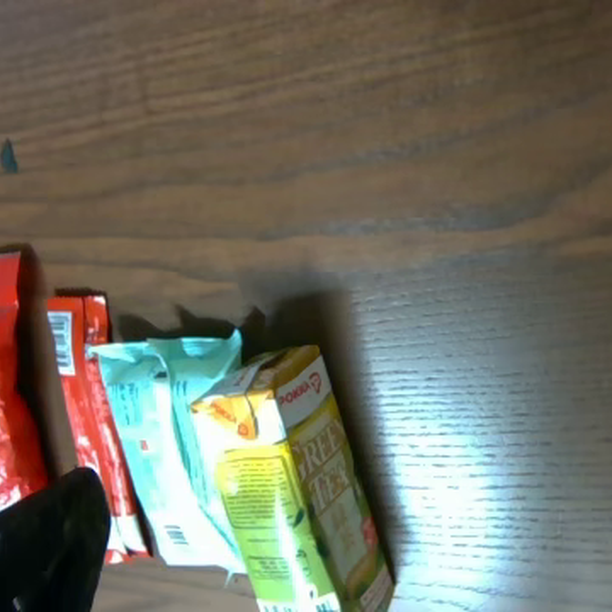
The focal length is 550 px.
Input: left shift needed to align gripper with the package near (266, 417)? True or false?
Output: True.
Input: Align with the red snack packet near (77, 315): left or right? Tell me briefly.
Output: Should be left.
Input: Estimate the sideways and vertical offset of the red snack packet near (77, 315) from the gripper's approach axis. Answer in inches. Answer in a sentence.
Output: In the tool frame, pointing the fingers straight at the red snack packet near (77, 315) calls for a shift of 5.9 inches left and 2.0 inches down.
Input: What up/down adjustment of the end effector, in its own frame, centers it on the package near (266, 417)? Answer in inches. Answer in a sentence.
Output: The gripper's vertical error to the package near (266, 417), expressed in its own frame, is 2.1 inches down.
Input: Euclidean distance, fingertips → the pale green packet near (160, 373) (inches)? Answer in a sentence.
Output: The pale green packet near (160, 373) is 7.3 inches away.
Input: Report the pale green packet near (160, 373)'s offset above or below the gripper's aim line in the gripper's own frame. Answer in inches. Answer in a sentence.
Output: In the end effector's frame, the vertical correction needed to align with the pale green packet near (160, 373) is 2.5 inches down.
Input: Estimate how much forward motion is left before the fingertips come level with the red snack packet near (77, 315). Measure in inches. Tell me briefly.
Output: 7.1 inches in the pointing direction.
